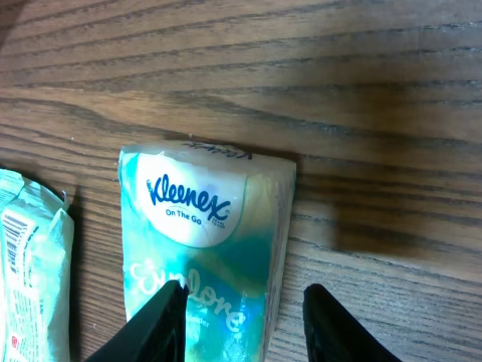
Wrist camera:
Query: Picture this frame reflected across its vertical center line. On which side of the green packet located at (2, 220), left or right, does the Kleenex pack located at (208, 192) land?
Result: left
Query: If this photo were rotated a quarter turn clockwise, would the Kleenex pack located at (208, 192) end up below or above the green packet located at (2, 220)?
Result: below
